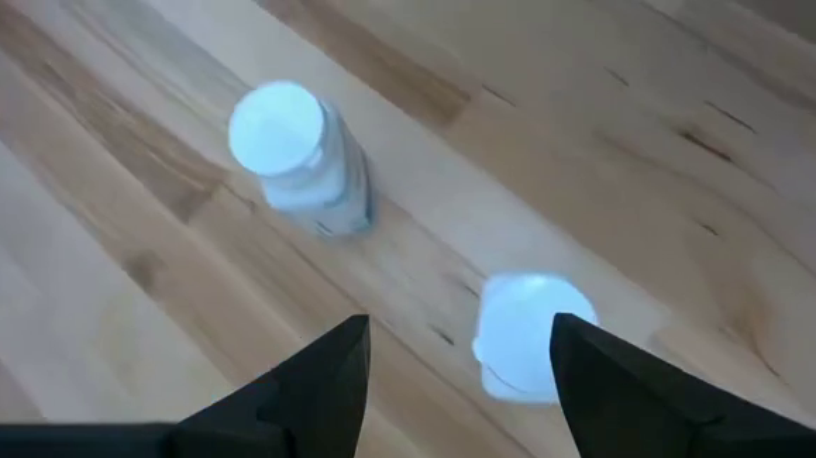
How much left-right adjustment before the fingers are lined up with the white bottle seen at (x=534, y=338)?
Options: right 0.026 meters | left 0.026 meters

right 0.026 meters

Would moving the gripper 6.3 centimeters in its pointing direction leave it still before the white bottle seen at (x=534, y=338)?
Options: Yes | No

No

